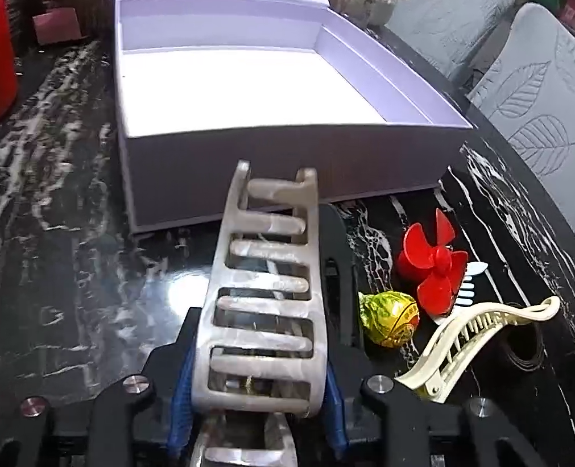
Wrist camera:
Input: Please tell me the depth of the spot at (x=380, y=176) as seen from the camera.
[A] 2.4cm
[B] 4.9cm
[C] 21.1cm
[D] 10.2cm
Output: C
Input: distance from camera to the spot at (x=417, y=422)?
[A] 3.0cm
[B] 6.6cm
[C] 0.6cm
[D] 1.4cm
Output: B
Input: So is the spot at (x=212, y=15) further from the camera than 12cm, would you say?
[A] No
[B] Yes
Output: B
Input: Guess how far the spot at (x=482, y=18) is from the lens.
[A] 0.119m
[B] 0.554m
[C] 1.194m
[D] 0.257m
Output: B
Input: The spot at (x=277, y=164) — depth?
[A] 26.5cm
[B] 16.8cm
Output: B
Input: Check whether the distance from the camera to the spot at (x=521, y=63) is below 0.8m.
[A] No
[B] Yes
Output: B
